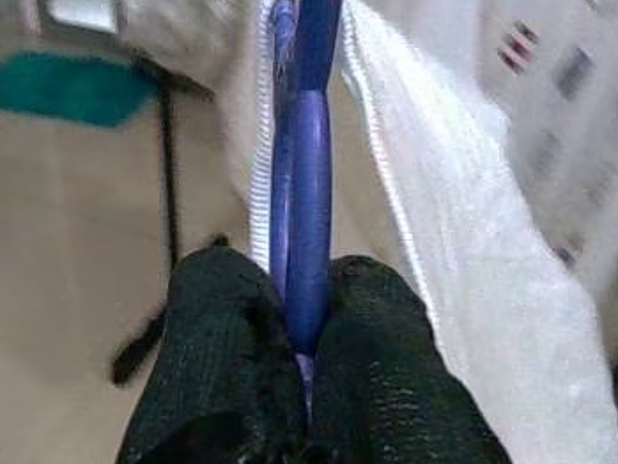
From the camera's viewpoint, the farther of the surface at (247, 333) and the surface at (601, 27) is the surface at (601, 27).
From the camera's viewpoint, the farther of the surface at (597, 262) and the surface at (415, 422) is the surface at (597, 262).
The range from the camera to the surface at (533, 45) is 79.4 centimetres.
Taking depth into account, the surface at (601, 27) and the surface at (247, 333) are 74.0 centimetres apart.
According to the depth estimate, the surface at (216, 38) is 80.8 centimetres from the camera.
